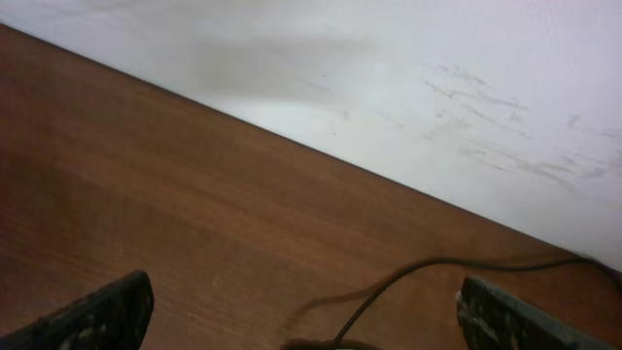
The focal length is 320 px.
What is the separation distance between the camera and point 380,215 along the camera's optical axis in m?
0.41

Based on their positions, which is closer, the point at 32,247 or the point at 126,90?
the point at 32,247

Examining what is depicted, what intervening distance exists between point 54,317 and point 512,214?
459mm

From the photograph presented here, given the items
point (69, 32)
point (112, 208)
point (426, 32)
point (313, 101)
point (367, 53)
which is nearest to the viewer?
point (426, 32)

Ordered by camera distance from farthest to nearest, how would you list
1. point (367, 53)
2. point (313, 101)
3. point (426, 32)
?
point (313, 101), point (367, 53), point (426, 32)

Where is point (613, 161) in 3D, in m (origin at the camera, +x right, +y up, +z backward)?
(0.257, 0.010, -0.263)

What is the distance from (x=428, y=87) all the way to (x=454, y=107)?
31mm

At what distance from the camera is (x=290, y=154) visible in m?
0.43

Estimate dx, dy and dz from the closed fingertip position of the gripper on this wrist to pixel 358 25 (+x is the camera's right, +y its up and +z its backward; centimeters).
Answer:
(3.8, 14.7, -14.4)

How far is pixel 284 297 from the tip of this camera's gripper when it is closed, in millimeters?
288

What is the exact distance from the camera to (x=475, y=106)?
0.868 feet

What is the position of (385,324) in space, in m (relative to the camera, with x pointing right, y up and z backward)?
(0.090, -0.175, -0.365)

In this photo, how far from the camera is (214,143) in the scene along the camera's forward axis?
1.372 ft

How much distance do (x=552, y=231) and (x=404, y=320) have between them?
224 millimetres

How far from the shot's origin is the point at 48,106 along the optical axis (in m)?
0.41

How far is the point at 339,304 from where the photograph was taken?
0.37 m

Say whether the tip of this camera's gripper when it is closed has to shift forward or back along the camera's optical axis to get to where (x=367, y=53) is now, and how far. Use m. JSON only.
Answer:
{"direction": "forward", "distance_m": 0.164}

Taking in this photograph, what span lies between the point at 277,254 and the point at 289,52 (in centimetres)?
22.7

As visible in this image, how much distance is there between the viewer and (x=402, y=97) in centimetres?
28.9

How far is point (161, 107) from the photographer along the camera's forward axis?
42.7 centimetres

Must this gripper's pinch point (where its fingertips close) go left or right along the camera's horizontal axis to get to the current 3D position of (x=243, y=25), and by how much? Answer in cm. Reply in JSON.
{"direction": "left", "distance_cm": 5.8}

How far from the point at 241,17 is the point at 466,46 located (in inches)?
7.26

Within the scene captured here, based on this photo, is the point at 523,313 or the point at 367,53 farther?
the point at 367,53

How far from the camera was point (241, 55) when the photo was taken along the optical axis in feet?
1.05

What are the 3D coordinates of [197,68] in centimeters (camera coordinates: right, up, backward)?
(-12.9, 12.3, -36.8)

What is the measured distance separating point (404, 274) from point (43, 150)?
47.2 cm

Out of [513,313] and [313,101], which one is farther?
[313,101]
